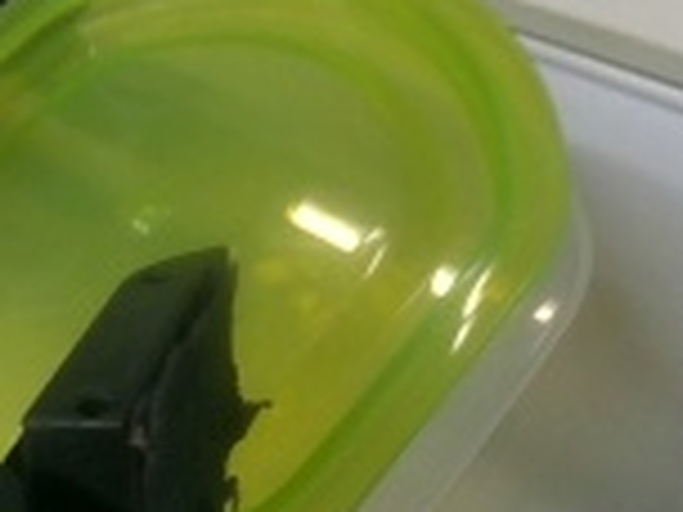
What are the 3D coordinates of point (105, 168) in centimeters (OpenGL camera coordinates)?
(-3.4, 1.3, -14.2)

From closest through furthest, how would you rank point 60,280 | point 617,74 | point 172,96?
point 60,280
point 172,96
point 617,74

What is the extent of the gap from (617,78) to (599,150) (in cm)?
1.6

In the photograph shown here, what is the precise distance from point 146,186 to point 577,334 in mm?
81

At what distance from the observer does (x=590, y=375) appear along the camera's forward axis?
165 mm

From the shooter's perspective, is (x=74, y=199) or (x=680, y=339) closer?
(x=74, y=199)

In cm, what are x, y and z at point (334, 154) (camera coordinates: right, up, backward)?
(-0.1, 1.2, -11.4)

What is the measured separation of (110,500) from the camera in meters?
0.070

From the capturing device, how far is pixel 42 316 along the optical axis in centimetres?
11.6

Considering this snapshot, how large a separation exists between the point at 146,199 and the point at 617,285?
0.089m

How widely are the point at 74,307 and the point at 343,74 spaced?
4.4 cm

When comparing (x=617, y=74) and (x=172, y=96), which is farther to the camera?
(x=617, y=74)

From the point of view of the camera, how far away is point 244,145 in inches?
5.03

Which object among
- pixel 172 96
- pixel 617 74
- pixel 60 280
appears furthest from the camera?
pixel 617 74

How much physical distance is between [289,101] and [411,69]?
0.022 m

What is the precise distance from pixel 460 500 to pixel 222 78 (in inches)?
3.05

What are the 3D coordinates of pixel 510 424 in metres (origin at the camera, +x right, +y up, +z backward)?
(0.029, -0.029, -0.164)

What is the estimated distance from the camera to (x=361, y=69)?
4.81 inches

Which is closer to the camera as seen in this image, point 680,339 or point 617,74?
point 680,339

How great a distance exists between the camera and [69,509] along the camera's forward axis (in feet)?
0.230

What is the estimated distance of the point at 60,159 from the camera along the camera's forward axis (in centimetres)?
14.4

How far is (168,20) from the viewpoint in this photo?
0.496 ft

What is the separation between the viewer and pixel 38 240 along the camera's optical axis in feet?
0.419
